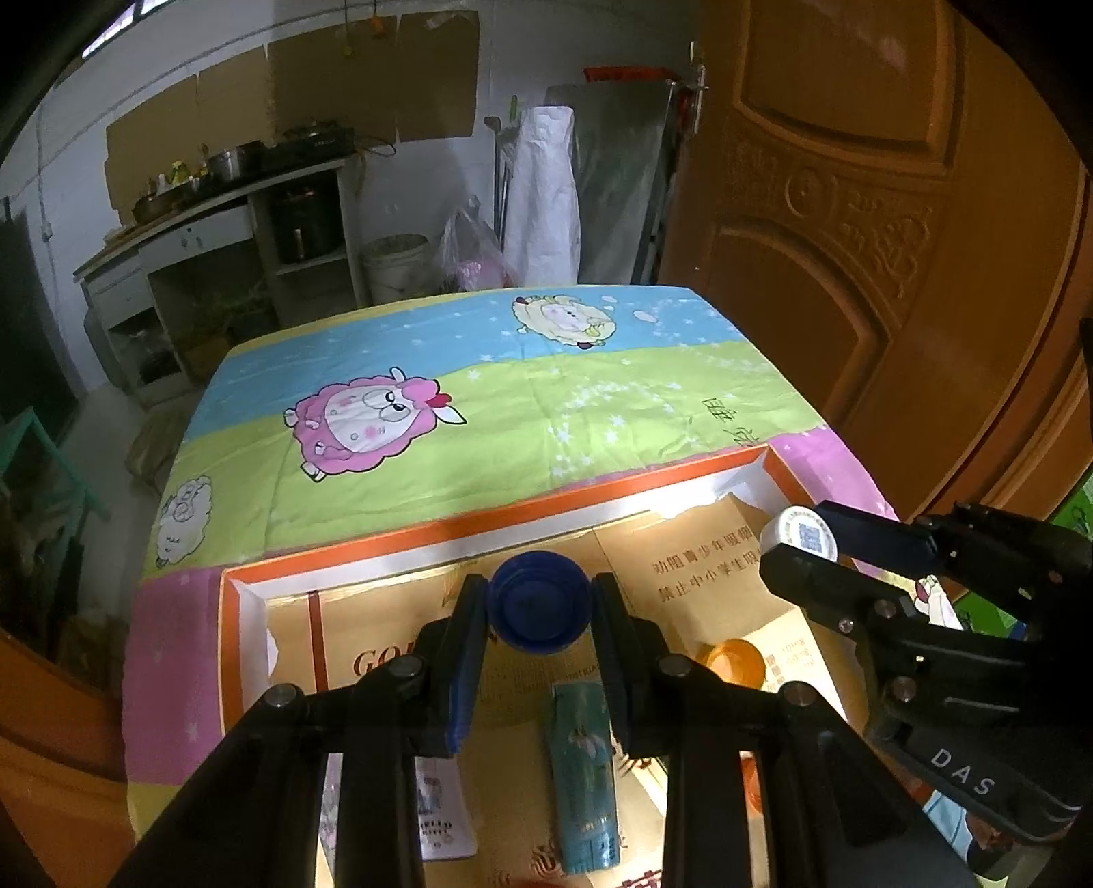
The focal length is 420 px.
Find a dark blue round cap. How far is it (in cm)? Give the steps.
Pixel: (537, 599)
Edge pixels: (538, 550), (538, 654)
Apparent size = 654 - 550 = 104 px
Actual size ≈ 3.0 cm
Depth = focal length × actual size / apparent size = 420 × 3.0 / 104 = 12.1 cm
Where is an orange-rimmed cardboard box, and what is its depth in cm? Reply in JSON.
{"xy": [316, 618], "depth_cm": 17.4}
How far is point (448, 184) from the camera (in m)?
1.491
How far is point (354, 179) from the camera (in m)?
1.139
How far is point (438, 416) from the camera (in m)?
0.272
